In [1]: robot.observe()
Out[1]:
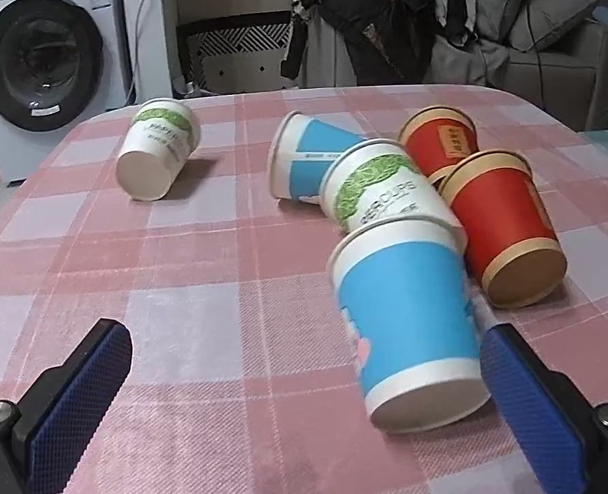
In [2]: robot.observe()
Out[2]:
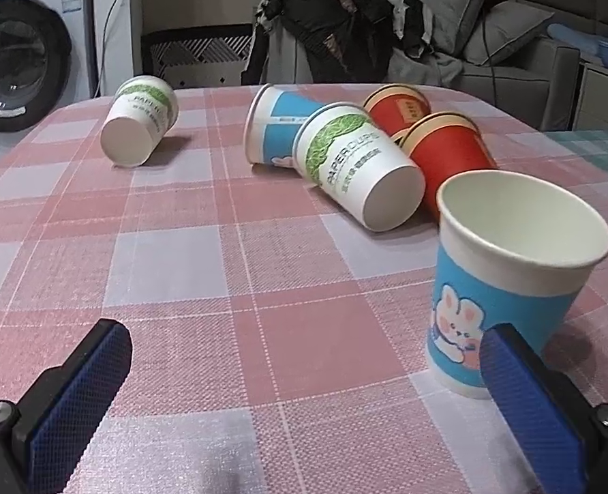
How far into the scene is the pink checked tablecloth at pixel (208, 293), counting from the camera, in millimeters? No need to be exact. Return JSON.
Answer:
{"estimate_mm": 233}
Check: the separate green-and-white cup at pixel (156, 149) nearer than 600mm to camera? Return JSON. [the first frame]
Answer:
{"estimate": true}
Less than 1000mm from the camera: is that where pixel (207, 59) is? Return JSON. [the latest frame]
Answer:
{"estimate": false}
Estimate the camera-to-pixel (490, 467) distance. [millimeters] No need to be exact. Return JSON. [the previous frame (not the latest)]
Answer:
{"estimate_mm": 160}
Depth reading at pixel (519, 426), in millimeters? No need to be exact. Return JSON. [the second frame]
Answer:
{"estimate_mm": 88}
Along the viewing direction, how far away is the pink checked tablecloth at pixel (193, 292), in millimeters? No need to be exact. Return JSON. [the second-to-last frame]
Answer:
{"estimate_mm": 266}
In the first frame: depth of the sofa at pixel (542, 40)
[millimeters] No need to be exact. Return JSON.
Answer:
{"estimate_mm": 1434}
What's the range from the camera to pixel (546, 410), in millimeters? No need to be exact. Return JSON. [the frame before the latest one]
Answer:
{"estimate_mm": 78}
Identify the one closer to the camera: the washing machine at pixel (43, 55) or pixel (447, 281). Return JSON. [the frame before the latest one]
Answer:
{"estimate": "pixel (447, 281)"}
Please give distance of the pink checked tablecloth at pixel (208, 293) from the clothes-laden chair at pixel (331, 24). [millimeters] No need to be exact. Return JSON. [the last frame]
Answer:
{"estimate_mm": 1149}
